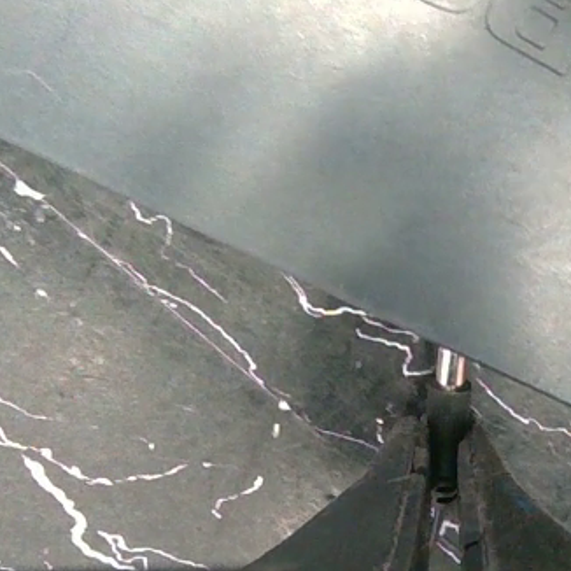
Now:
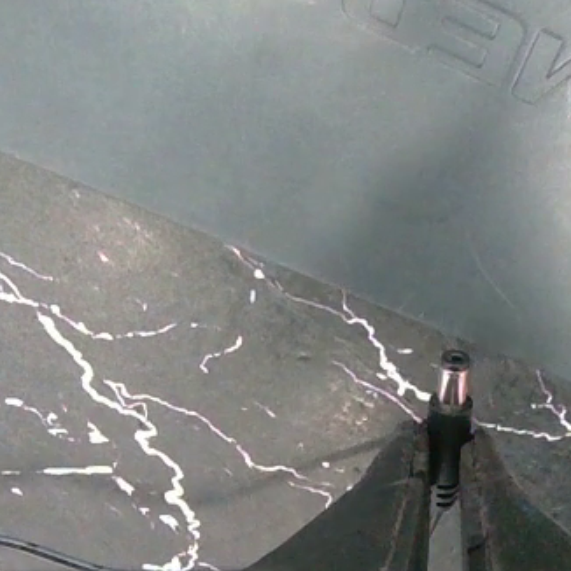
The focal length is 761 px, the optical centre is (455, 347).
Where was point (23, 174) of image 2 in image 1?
[19, 301]
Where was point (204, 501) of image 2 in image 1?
out of view
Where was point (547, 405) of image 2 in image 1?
out of view
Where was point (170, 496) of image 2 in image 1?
out of view
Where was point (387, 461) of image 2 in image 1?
on the gripper
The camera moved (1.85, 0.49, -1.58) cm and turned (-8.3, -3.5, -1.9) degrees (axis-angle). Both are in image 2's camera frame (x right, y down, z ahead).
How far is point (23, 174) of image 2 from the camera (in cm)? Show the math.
Same point in image 1: (19, 301)
Lens distortion: small
Without the rotation = (19, 301) rotated by (8.3, 3.5, 1.9) degrees = (74, 178)
Shift in x = 74 − 23 = 51 px
Pixels from centre = 74 − 455 = -381 px
Depth = (focal length × move right − pixels from centre × move ahead) ÷ shift = (761 × 1.85 − (-381) × (-1.58)) ÷ 51 = (1407.85 − 601.98) ÷ 51 = 805.87 ÷ 51 = 15.8 cm
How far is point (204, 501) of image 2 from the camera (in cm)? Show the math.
Same point in image 1: out of view, so can't triangulate
Depth ≈ 19.2 cm
